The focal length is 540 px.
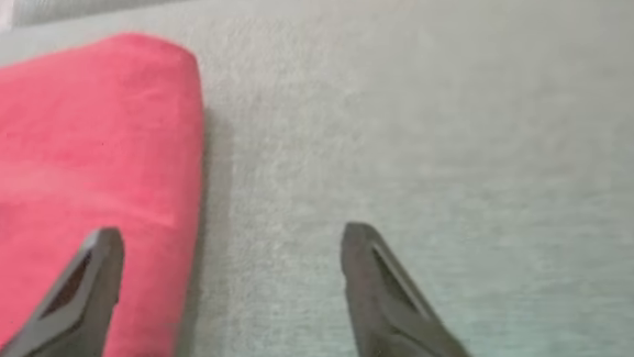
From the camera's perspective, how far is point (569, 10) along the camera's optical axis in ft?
0.83

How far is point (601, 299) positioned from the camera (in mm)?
142

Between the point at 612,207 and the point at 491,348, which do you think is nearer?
the point at 491,348

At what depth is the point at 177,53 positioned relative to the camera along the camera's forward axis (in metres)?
0.18

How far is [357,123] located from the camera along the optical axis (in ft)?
0.65

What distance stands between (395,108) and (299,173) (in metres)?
0.05

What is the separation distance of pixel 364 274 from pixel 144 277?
0.177 feet

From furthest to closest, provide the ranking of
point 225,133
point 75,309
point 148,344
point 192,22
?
point 192,22
point 225,133
point 148,344
point 75,309

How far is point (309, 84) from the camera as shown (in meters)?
0.22

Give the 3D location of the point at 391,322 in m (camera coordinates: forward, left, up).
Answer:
(0.084, -0.011, -0.022)

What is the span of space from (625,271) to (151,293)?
0.12 meters

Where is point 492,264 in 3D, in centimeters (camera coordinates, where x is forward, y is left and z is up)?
(15.1, -4.5, -2.3)

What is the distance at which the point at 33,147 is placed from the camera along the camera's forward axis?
143mm

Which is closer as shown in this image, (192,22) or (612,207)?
(612,207)

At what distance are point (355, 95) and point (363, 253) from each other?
4.81 inches

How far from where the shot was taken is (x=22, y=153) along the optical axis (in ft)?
0.46

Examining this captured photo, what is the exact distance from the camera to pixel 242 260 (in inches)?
6.04

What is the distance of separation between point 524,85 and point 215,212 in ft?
0.40

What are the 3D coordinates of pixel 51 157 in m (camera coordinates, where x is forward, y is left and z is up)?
(0.141, 0.074, 0.006)

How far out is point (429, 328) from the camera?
83 millimetres

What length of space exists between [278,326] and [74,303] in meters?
0.07

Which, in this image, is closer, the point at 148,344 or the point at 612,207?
the point at 148,344

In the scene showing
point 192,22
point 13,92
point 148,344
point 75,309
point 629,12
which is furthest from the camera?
point 192,22
